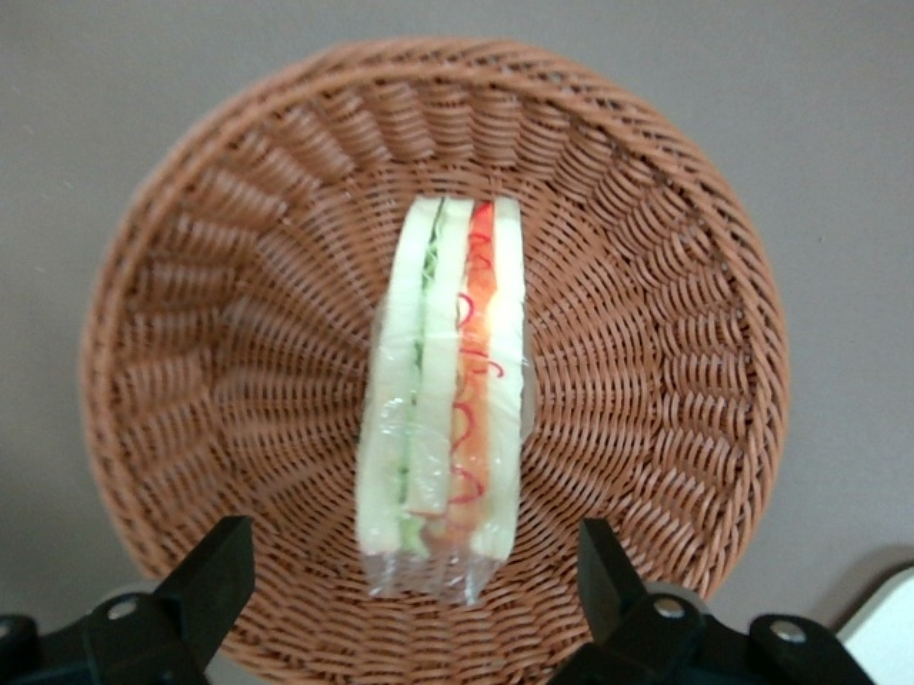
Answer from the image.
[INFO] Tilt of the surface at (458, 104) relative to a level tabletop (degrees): 58°
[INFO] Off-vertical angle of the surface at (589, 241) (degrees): 75°
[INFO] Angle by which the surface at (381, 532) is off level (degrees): 33°
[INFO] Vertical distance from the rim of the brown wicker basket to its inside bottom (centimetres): 4.7 cm
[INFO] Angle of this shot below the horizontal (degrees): 81°
